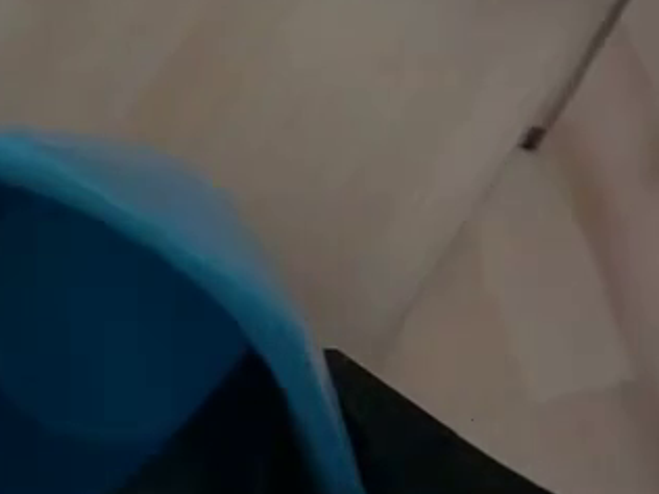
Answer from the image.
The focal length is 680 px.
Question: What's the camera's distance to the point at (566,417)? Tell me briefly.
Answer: 30 centimeters or so.

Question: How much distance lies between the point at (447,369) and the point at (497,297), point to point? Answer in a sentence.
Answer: My estimate is 4 centimeters.

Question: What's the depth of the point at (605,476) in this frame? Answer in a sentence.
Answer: I'd say 29 centimeters.

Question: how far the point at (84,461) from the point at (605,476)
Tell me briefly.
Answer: roughly 23 centimeters

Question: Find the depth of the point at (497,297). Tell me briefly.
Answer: Estimated at 31 centimeters.

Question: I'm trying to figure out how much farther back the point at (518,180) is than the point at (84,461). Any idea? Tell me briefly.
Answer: Roughly 18 centimeters.

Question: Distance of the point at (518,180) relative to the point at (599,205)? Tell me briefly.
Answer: Straight line: 4 centimeters.

